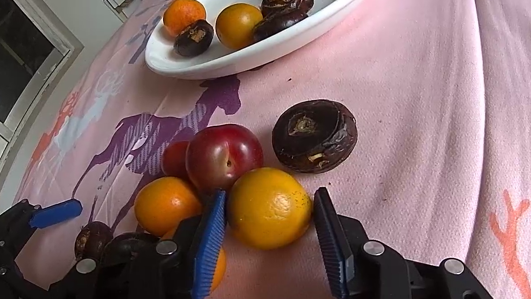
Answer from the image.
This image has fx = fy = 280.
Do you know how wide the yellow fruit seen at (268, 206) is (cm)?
3.5 cm
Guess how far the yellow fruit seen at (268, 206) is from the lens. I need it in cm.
10.5 cm
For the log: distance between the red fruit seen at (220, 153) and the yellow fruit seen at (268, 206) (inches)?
1.5 in
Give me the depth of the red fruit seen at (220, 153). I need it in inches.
5.1 in
